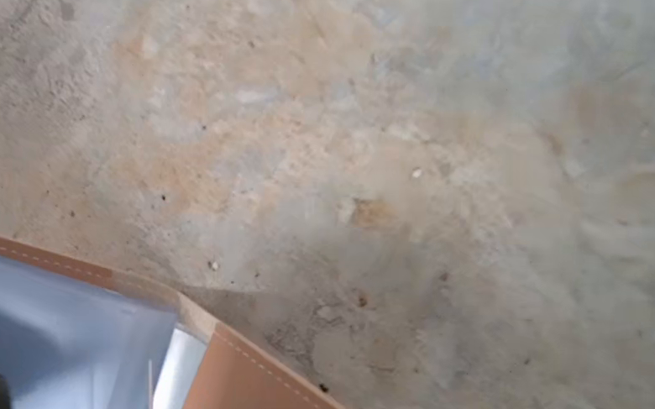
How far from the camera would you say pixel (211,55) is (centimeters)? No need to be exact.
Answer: roughly 16 centimeters
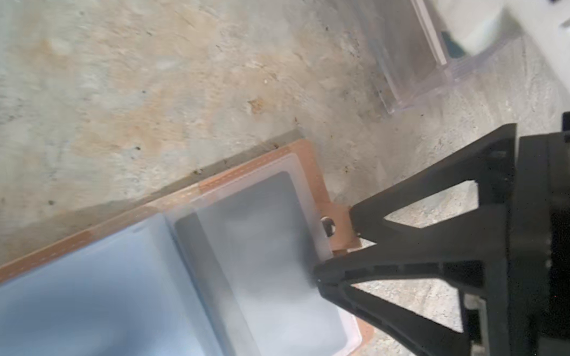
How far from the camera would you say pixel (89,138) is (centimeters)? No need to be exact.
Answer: roughly 13 centimeters
